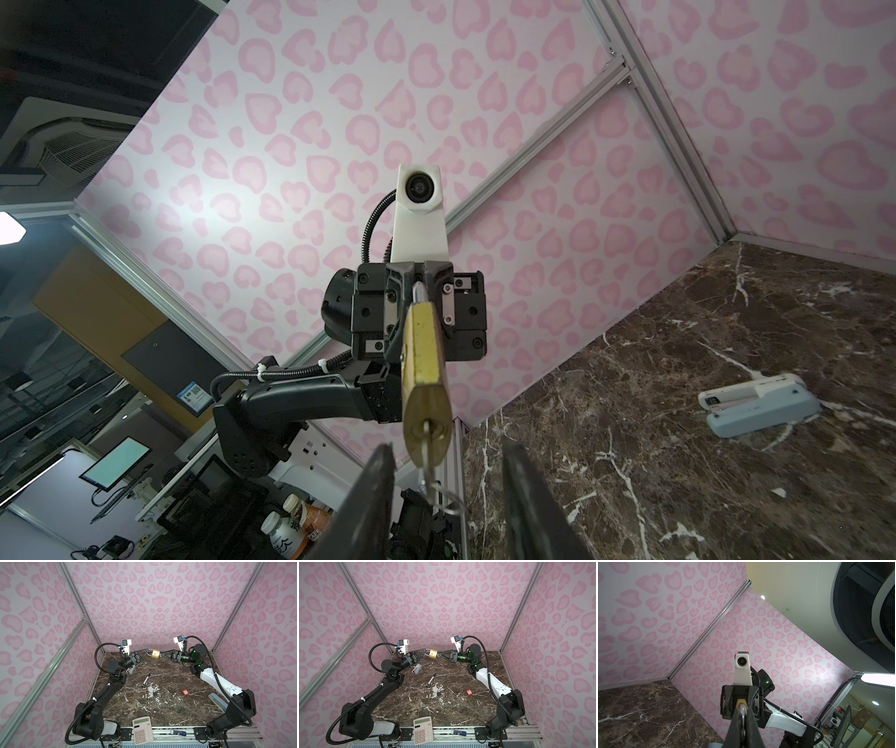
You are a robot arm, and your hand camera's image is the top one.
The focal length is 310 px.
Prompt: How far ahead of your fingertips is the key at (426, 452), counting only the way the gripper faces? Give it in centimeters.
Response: Still 1.3 centimeters.

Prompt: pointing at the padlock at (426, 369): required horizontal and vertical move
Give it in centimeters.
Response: Correction is 0.5 centimeters to the left and 1.8 centimeters up.

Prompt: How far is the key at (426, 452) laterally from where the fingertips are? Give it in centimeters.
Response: Close to 0.6 centimeters to the left.

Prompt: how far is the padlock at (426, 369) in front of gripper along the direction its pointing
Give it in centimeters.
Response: Approx. 1.7 centimeters.

